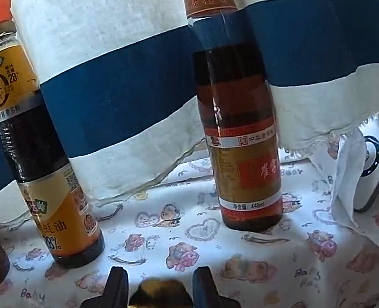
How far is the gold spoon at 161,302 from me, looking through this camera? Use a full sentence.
In camera coordinates, the gold spoon at 161,302 has a depth of 10.8cm.
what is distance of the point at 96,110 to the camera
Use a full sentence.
In camera coordinates, the point at 96,110 has a depth of 20.2cm.
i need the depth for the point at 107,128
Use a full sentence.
Measured from the camera, the point at 107,128 is 20.7cm away.
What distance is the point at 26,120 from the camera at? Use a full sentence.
The distance between the lens and the point at 26,120 is 21.5cm.
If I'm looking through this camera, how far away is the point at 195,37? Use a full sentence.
Measured from the camera, the point at 195,37 is 23.1cm away.
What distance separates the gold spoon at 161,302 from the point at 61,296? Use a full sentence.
The 3D distance between the gold spoon at 161,302 and the point at 61,296 comes to 17.2cm.
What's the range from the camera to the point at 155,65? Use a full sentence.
Along the camera's viewing axis, the point at 155,65 is 22.0cm out.
